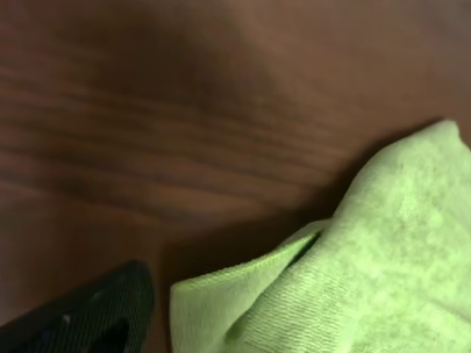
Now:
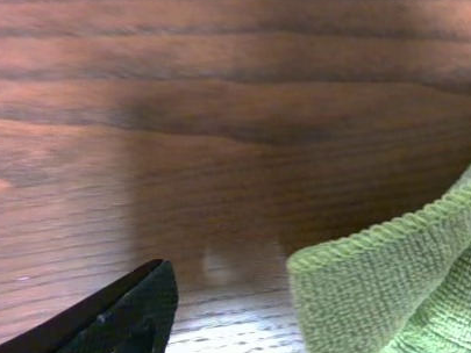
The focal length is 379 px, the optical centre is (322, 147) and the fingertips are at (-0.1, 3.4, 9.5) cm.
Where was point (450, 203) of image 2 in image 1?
[262, 261]
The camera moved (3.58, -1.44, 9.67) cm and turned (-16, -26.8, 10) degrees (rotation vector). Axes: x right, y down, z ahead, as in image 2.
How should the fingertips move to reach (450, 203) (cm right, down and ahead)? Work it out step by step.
In image 1: (262, 261)
Lens distortion: small
With the camera's turn undone = (262, 261) rotated by (16, 26.8, -10) degrees = (455, 146)
Shift in y = 146 - 203 = -57 px
Pixels from centre = 146 - 147 = -1 px
Depth = (focal length * move down - pixels from centre * move ahead) / shift = (379 * (-1.44) - (-1) * 9.67) / (-57) = (-545.76 - (-9.67)) / (-57) = -536.09 / (-57) = 9.4 cm
Right of the camera = (x - centre x) * depth / focal length = (450 - 322) * 9.4 / 379 = 3.2 cm
Down from the camera = (y - centre y) * depth / focal length = (203 - 147) * 9.4 / 379 = 1.4 cm
Offset = (right, down, depth) - fingertips = (3.2, 1.4, 9.4) - (-0.1, 3.4, 9.5) = (3.3, -2.0, -0.1) cm
Would the fingertips close on that exact spot? no
